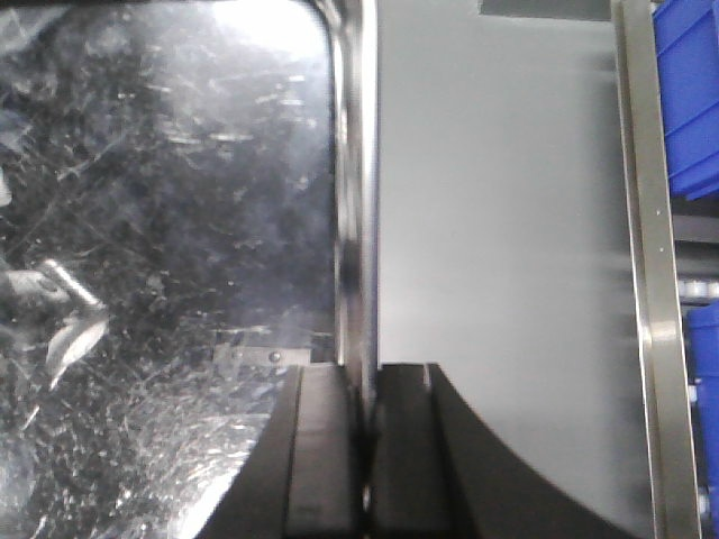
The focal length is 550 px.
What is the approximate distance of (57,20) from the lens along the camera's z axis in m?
0.191

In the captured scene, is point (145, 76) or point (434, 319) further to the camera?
point (434, 319)

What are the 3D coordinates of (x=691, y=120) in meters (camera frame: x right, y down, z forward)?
(0.553, -0.217, 0.932)

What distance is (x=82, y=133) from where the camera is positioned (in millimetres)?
194

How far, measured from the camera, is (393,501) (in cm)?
8.0

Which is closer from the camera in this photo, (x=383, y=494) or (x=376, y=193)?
(x=383, y=494)

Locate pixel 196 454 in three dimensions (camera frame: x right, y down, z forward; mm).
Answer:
(-55, 69, 189)

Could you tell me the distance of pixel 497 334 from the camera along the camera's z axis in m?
1.182

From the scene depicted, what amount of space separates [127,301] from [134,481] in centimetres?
6.1

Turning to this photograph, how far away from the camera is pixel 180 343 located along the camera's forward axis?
0.627 feet

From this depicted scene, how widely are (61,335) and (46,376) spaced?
16 millimetres

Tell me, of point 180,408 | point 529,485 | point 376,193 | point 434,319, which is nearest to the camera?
point 529,485

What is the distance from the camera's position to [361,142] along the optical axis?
0.466 ft

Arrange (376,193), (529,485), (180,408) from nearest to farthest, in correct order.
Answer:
(529,485) < (376,193) < (180,408)

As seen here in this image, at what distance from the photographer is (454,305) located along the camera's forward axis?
121.9cm

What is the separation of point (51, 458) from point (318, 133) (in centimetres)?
14.5

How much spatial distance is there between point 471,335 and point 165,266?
3.514 feet

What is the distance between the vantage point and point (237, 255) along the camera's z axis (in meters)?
0.195

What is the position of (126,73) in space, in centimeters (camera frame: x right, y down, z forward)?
(-8.0, -6.1, 19.3)

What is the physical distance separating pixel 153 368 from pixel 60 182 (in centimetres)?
7.2

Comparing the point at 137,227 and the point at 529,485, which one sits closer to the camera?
the point at 529,485

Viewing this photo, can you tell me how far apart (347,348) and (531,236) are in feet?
3.832

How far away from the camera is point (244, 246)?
0.195 metres
